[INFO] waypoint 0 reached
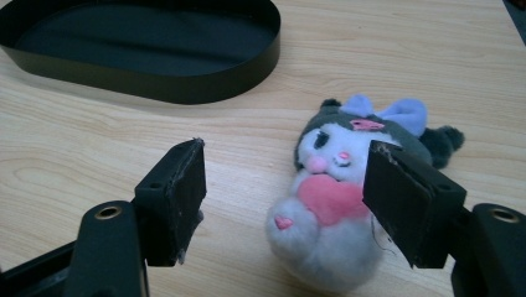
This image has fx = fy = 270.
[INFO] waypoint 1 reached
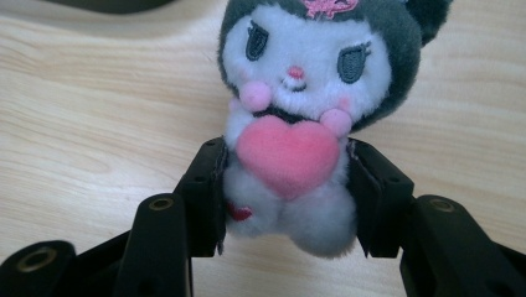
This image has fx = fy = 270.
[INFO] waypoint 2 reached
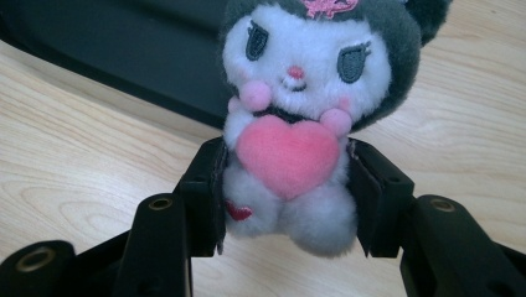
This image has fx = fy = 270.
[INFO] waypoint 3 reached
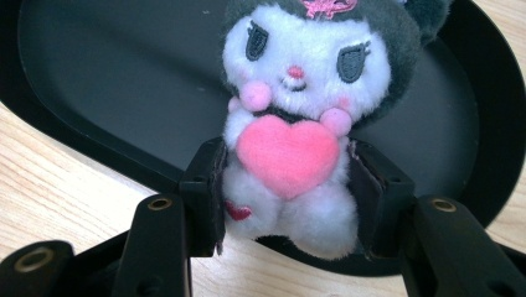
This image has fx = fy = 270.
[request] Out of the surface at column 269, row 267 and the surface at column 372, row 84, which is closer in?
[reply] the surface at column 372, row 84
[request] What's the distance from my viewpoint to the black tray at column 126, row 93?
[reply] ~6.5 in
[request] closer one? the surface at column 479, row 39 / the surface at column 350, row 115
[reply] the surface at column 350, row 115
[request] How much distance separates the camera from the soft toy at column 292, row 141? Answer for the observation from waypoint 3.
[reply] ~3.1 in
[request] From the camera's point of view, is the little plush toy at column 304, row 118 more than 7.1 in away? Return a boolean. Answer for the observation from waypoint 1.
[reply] false
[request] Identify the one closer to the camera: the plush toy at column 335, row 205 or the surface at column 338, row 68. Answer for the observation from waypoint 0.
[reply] the plush toy at column 335, row 205
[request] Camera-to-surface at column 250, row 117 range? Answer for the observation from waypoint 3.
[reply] ~3.4 in
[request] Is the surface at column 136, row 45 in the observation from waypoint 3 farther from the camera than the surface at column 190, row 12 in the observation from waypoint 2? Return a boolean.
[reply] false
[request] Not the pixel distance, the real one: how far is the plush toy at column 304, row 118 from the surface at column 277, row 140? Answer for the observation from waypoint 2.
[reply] ~0.5 in
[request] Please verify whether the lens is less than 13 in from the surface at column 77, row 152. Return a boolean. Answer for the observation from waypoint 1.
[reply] true
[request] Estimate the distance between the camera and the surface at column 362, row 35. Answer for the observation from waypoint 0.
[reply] ~11.0 in
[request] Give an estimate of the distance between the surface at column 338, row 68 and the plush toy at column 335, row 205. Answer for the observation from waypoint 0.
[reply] ~6.7 in
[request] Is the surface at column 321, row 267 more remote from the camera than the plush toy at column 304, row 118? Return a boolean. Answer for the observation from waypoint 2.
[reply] true
